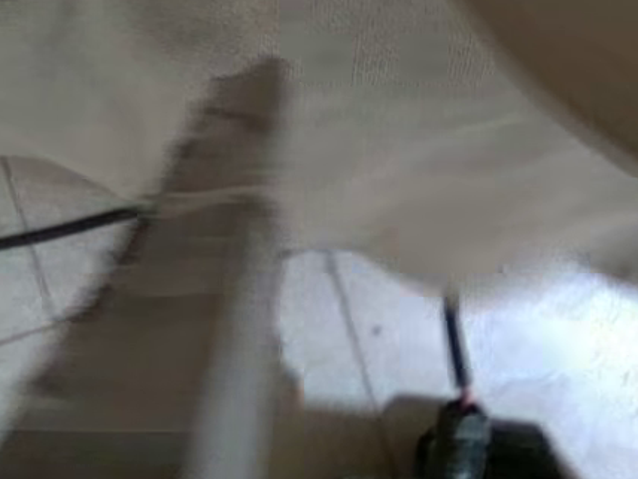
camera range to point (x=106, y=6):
19.0cm
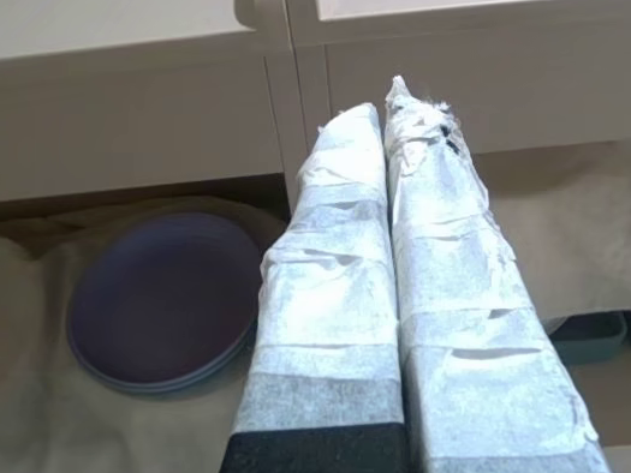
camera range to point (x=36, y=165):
41.8cm
